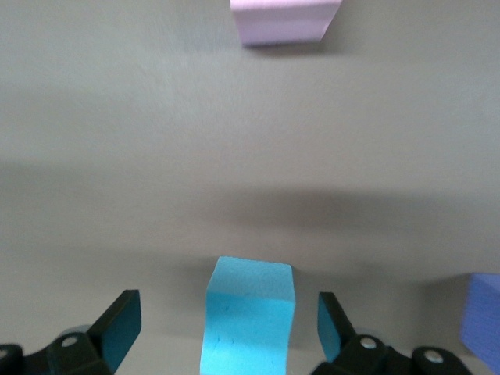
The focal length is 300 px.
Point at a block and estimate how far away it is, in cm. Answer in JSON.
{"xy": [251, 293], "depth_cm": 20.4}
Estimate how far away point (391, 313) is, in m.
0.252
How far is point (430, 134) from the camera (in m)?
0.228
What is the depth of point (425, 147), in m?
0.229
